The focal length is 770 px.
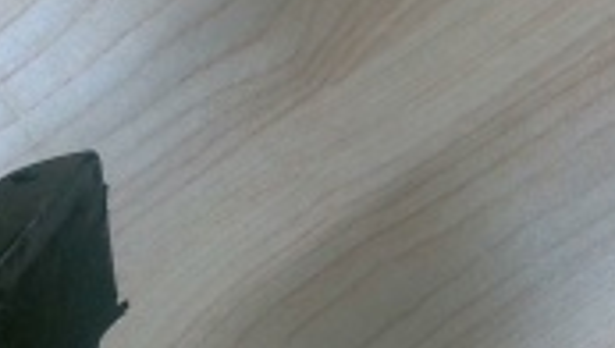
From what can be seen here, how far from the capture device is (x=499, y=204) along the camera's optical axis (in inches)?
6.49

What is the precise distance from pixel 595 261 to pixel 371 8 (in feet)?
0.240

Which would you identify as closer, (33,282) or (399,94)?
(33,282)

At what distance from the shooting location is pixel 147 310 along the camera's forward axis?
0.169 meters

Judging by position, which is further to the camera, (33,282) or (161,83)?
(161,83)

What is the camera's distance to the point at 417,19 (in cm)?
17.1

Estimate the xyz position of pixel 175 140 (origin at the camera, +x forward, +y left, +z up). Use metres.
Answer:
(0.172, 0.029, 0.007)

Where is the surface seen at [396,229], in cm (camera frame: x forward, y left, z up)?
(16.6, -1.9, -1.2)

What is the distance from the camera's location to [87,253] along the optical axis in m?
0.100

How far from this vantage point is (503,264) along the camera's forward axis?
16.4cm

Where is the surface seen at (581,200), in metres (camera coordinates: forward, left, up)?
(0.164, -0.059, -0.006)

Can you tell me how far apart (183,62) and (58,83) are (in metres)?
0.028

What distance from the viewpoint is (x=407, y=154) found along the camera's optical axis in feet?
0.550

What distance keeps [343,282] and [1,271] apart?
9.8 cm

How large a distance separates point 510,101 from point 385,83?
0.089 ft

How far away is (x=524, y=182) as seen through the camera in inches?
6.50

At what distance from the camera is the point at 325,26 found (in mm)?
172

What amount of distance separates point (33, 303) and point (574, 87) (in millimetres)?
125

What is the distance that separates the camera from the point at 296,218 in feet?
0.551

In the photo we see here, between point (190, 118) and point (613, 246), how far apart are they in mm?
96

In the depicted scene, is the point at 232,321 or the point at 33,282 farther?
the point at 232,321
